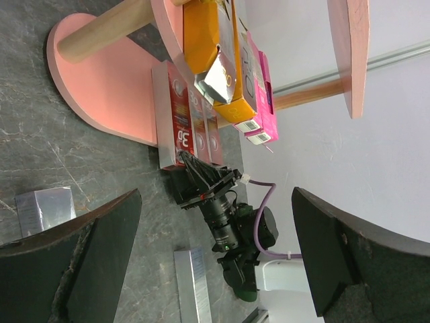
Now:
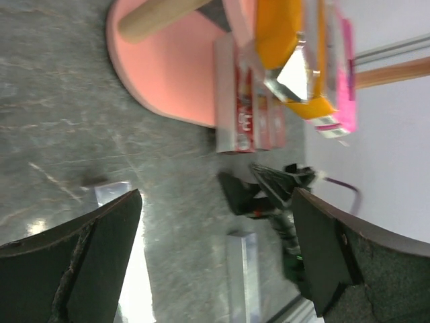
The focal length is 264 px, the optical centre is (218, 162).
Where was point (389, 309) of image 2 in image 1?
on the gripper
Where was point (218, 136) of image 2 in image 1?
[159, 153]
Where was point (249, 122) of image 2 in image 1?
[188, 139]
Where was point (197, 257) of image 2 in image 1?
[144, 274]
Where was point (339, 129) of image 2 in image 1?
[263, 134]
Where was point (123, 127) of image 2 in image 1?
[64, 141]
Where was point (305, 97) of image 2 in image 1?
[228, 98]
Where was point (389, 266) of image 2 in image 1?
on the gripper
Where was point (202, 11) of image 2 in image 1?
[140, 44]
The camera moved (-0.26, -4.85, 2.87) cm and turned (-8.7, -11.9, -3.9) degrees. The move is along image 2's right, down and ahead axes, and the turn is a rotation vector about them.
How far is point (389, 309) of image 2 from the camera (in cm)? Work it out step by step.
Same point in image 1: it moves with the camera, so can't triangulate
Estimated depth ~ 6.8 cm
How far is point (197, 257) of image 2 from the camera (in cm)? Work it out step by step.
Same point in image 1: (144, 274)
Lens distortion: small
With the camera's turn undone = (144, 274) rotated by (8.7, 11.9, 3.9) degrees = (197, 223)
Parallax in y = 223 - 257 = -34 px
Pixels from centre = 223 - 162 = 61 px
Depth = (focal length * move down - pixels from centre * move ahead) / parallax = (264 * (-4.85) - 61 * 2.87) / (-34) = (-1280.4 - 175.07) / (-34) = -1455.47 / (-34) = 42.8 cm
